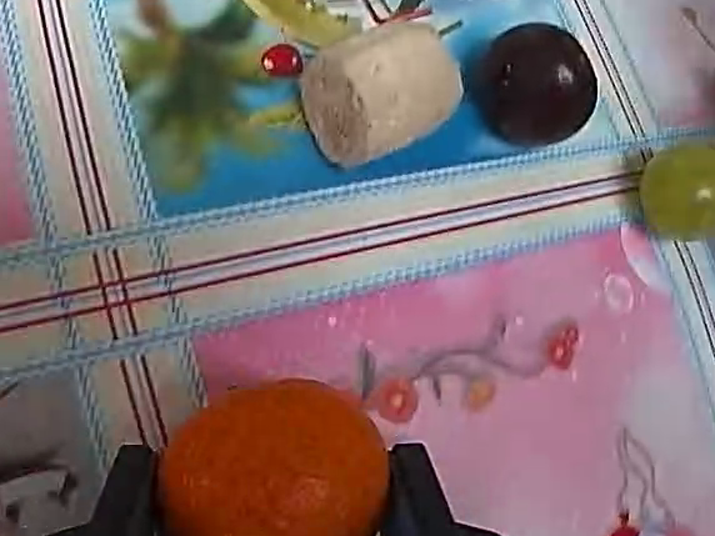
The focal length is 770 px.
1. Were this image turned on its side clockwise, would the dark plum be shown above or below the green grape located at (686,190)?
Above
2. If the image were displayed upside down on a monitor, which of the green grape located at (686,190) or the beige chunk would a viewer see further up the screen?
The green grape
3. From the camera's view, can you rule out the beige chunk being to the right of the green grape located at (686,190)?
Yes
4. To decrease the gap between the dark plum and the beige chunk by moving only the dark plum, do I sweep it right or left in the image?
Left
